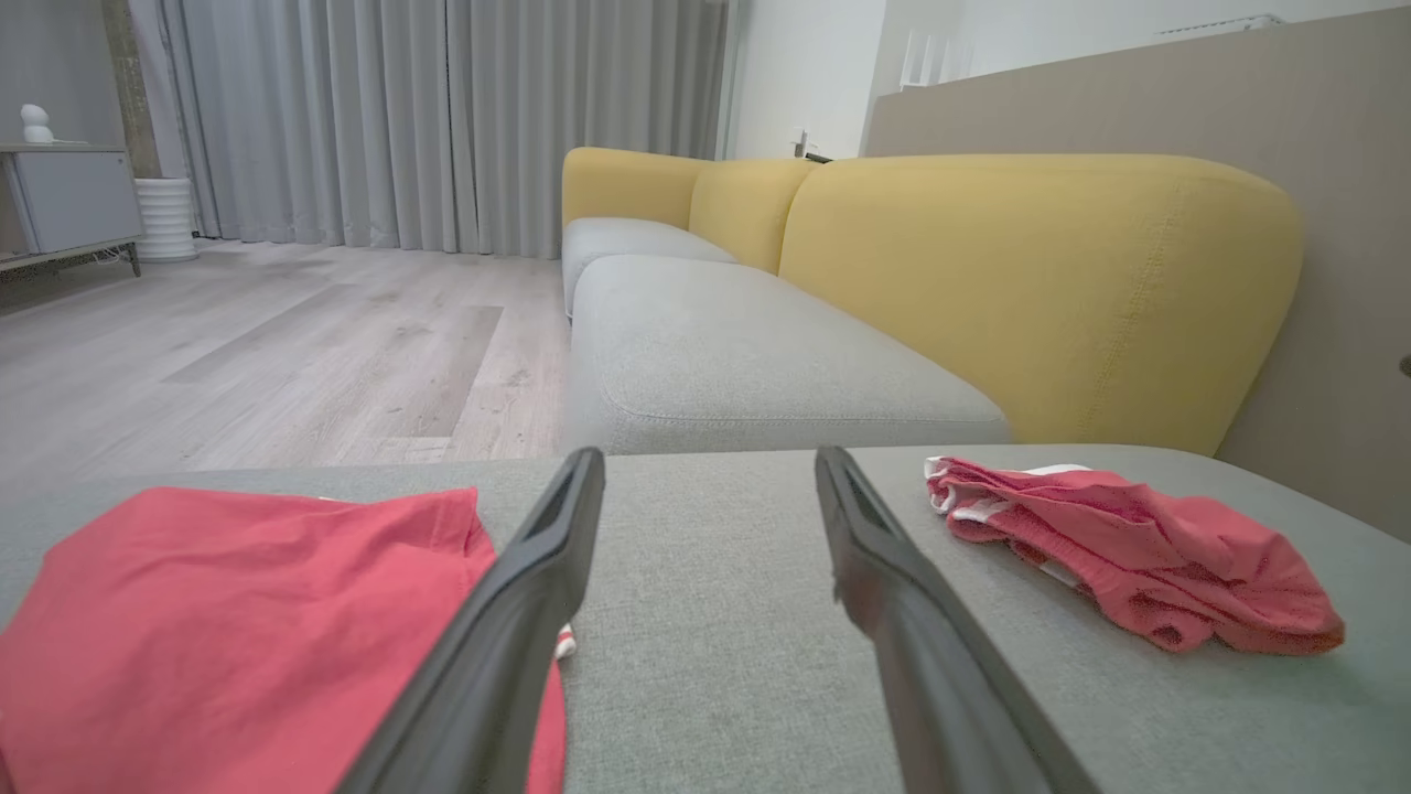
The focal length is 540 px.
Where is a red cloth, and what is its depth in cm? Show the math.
Pixel: (1193, 575)
Opposite edges: (1103, 612), (1164, 494)
Apparent size = √((1164 - 1103)² + (612 - 494)²) = 133 px
Actual size ≈ 6.3 cm
Depth = focal length × actual size / apparent size = 540 × 6.3 / 133 = 25.6 cm
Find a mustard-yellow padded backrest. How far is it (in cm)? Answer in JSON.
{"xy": [1080, 277], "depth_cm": 68.3}
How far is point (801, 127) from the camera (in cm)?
215.9
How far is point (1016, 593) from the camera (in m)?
0.278
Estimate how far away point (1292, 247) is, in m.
0.641
